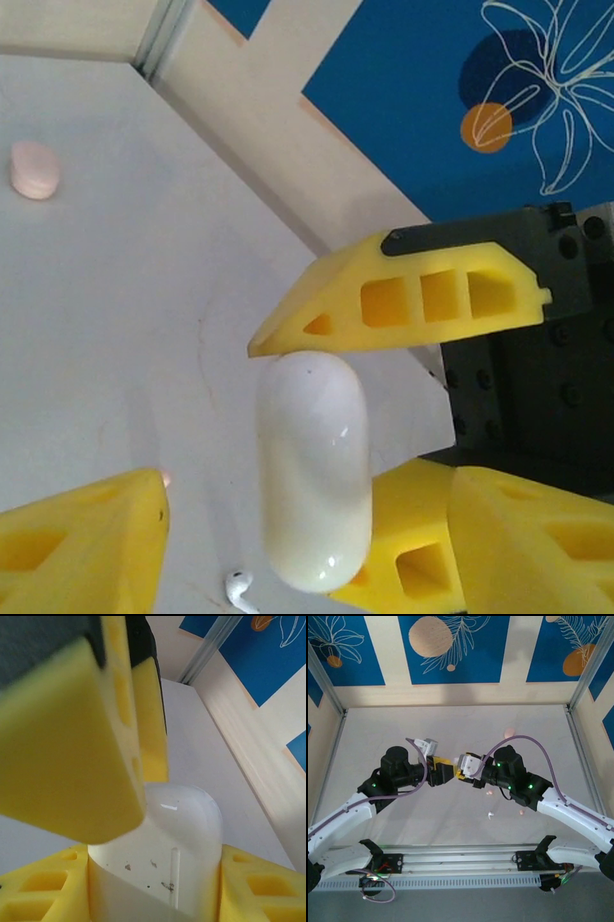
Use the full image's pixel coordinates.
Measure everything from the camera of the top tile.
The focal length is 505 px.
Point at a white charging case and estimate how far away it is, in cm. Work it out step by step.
Location: (312, 475)
Endpoints: (259, 475), (370, 469)
Apparent size = sqrt((370 - 259)^2 + (475 - 469)^2) = 111 px
True size: about 2.2 cm
Depth = focal length * true size / apparent size = 505 * 2.2 / 111 = 10.0 cm
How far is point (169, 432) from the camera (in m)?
0.40
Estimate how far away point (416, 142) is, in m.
0.67
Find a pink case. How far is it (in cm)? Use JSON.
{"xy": [35, 170], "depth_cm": 46.2}
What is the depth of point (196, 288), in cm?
52.8
